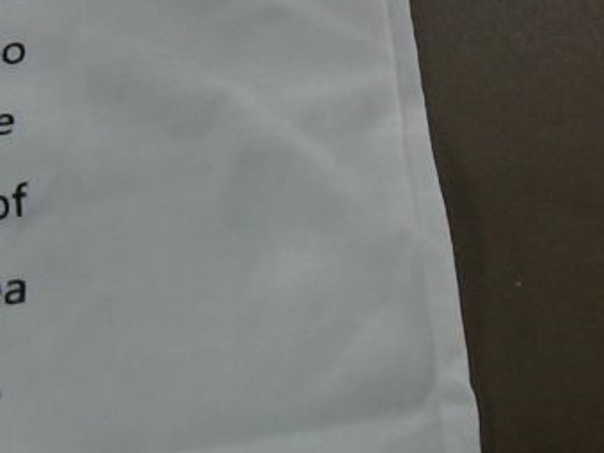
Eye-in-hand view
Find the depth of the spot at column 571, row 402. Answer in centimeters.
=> Roughly 18.6 centimeters.
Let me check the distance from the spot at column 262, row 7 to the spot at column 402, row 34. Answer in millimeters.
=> About 39 millimeters.
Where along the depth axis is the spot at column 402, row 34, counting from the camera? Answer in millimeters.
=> The spot at column 402, row 34 sits about 215 millimeters away.
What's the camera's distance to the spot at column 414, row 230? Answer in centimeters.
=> I'd estimate 19.8 centimeters.
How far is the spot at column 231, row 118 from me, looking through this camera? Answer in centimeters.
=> Depth: 21.6 centimeters.
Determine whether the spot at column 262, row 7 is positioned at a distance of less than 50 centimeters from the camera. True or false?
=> True.
